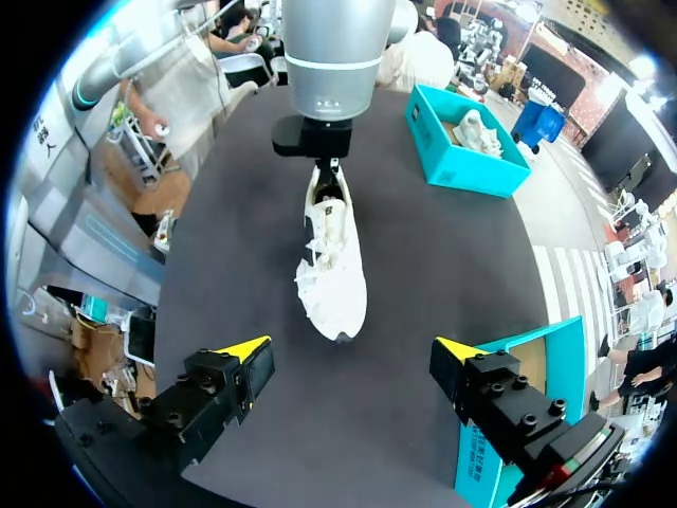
Distance of the surface at column 495, row 314 from the lens?
(a) 9.1 inches
(b) 16.6 inches
(c) 5.0 inches
(b)
Let me know the depth of the shoe located at column 332, row 265.
(a) 12.7 inches
(b) 1.9 inches
(c) 3.6 inches
(d) 6.7 inches
(a)
Work out how far the surface at column 403, row 123 is from the shoe located at column 332, row 265.
(a) 24.0 inches
(b) 46.5 inches
(a)
Could you estimate how far the surface at column 490, row 359 is from the camera?
(a) 5.9 inches
(b) 2.8 inches
(b)
If I drew a straight line from the surface at column 490, row 359 to the surface at column 424, row 394, how long would it be?
(a) 14.0 inches
(b) 27.2 inches
(a)
Please tell me the depth of the surface at column 403, row 123 as seen from the camera.
(a) 25.5 inches
(b) 12.4 inches
(a)
